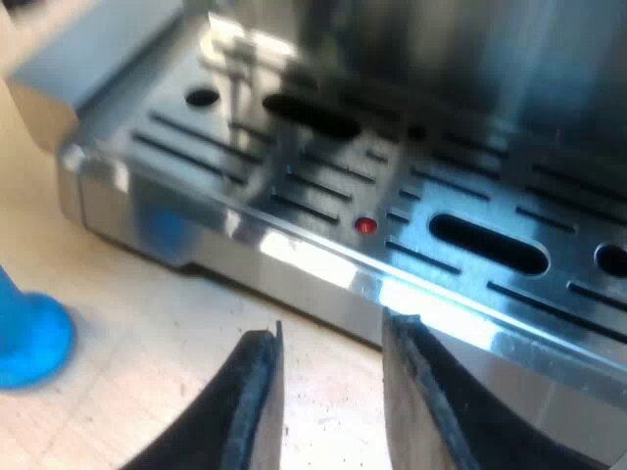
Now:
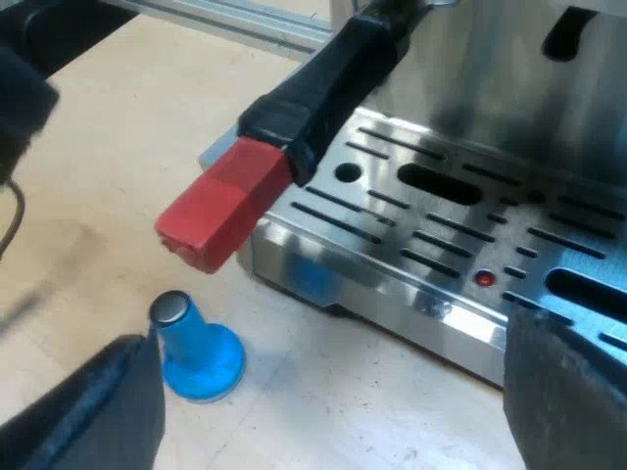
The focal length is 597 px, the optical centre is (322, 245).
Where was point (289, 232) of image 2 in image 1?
[130, 172]
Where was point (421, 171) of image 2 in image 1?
[291, 101]
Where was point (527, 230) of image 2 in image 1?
[410, 171]
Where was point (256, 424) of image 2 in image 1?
[91, 414]
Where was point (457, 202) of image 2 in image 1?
[331, 137]
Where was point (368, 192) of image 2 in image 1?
[230, 123]
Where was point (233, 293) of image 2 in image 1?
[59, 252]
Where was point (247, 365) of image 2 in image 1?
[78, 343]
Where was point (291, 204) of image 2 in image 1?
[133, 135]
